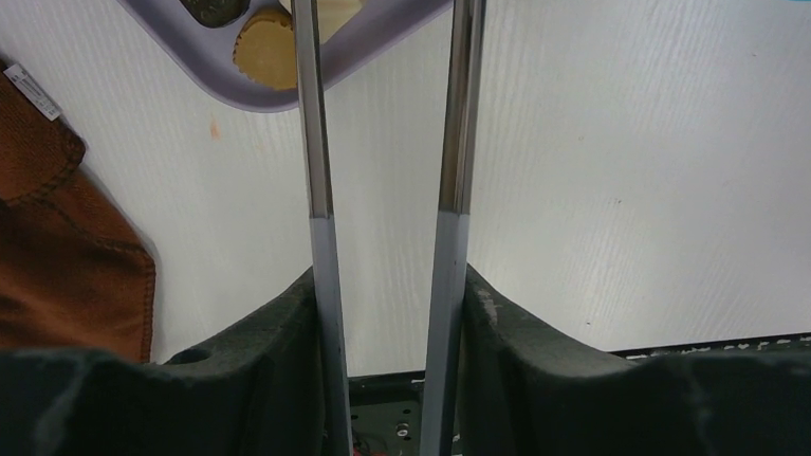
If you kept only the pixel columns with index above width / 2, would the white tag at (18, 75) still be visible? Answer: no
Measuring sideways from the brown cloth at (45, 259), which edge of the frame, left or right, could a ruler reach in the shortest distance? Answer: left
